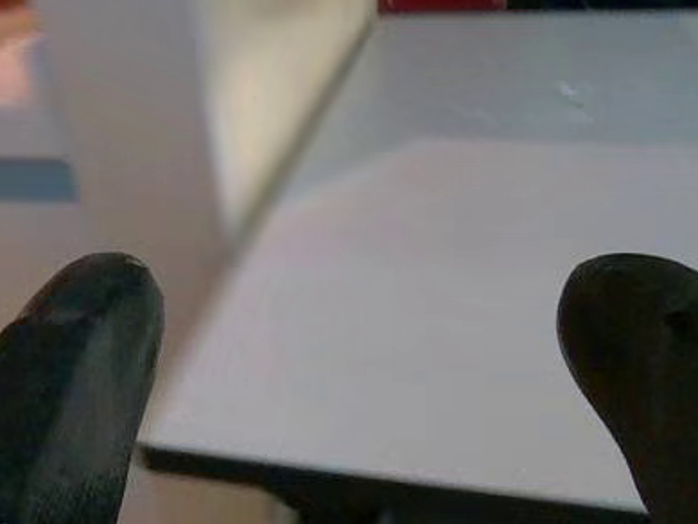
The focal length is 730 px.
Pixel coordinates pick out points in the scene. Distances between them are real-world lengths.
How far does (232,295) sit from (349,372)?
80mm

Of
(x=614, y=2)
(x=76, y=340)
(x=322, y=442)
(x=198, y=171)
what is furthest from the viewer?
(x=614, y=2)

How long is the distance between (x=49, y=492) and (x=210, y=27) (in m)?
0.31

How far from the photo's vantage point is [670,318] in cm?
8.2

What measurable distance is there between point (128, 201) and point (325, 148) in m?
0.15

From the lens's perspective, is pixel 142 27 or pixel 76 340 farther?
pixel 142 27

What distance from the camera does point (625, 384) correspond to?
0.299 feet

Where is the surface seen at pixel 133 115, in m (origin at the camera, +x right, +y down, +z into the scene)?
(-0.110, -0.074, 0.362)

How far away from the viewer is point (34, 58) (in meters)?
0.38

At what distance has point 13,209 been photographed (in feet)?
1.39

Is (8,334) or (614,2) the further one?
(614,2)

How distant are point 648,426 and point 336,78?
603 millimetres

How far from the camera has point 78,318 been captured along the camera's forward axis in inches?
2.99

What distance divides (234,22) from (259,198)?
107 mm

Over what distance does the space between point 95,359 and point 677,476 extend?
63 millimetres

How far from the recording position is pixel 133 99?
35.7 centimetres

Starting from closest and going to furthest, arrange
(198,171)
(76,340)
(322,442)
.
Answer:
(76,340) < (322,442) < (198,171)

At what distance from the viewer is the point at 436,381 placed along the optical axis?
0.949ft

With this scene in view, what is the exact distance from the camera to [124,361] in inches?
3.27

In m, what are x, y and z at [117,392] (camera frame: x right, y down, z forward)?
(-0.026, 0.014, 0.080)

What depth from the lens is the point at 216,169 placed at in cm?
37.3

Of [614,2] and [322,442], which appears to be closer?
[322,442]

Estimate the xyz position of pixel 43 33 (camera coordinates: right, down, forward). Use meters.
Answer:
(-0.152, -0.113, 0.348)
